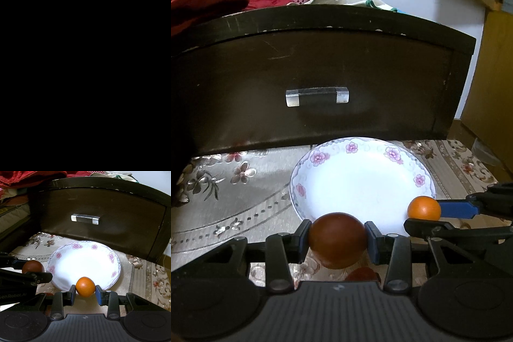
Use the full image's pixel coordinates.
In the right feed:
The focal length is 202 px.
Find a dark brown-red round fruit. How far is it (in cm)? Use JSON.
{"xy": [338, 243], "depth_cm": 12.3}
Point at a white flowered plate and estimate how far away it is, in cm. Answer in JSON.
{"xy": [363, 180], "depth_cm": 27.5}
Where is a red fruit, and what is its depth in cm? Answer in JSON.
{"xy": [362, 274], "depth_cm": 16.9}
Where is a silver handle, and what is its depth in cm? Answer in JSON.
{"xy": [316, 97], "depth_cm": 26.2}
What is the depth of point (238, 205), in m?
0.24
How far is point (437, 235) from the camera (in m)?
0.13
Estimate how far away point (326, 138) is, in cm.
33.4
